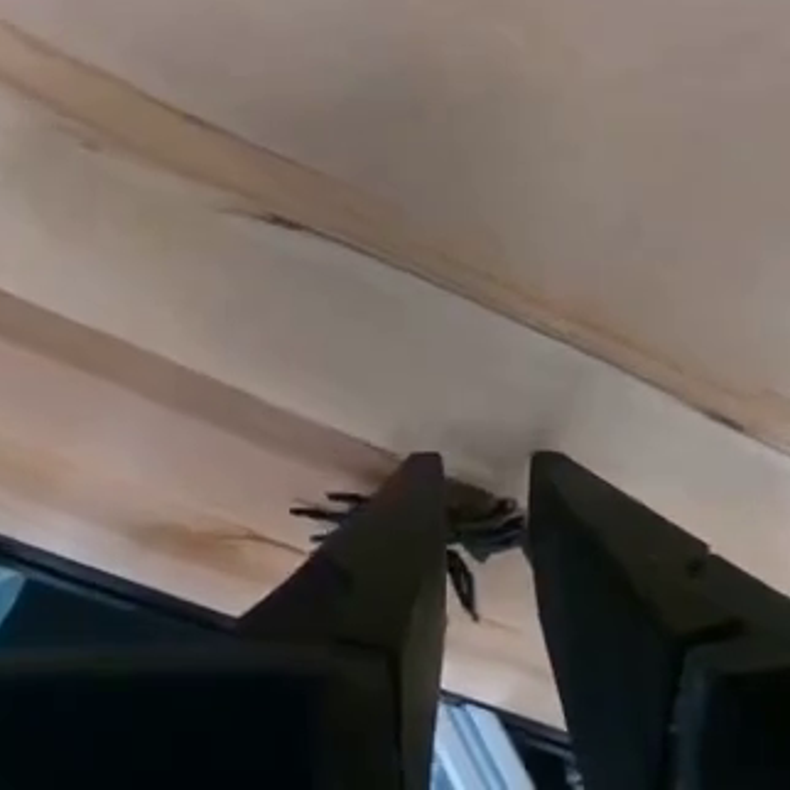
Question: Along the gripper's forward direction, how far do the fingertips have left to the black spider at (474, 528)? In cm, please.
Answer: 1.5

